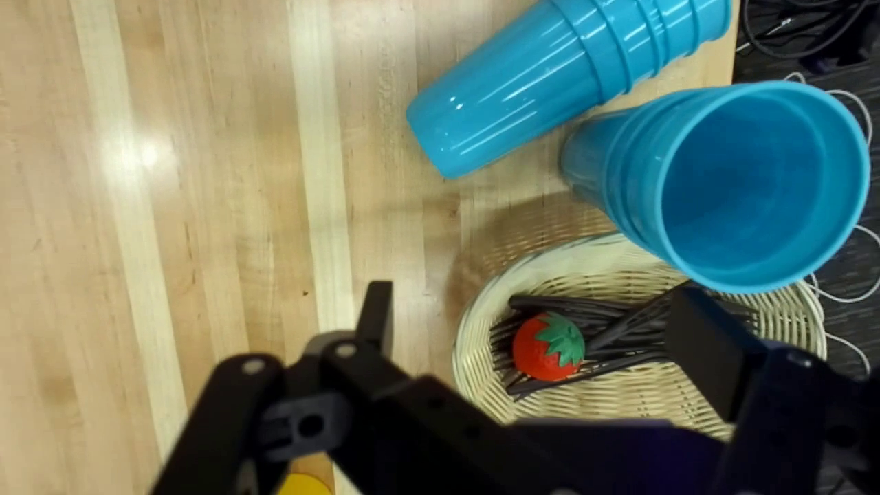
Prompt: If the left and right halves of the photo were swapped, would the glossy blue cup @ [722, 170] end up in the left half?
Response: yes

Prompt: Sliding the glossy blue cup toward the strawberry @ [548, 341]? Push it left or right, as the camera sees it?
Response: left

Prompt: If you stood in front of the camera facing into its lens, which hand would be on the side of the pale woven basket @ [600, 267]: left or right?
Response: left

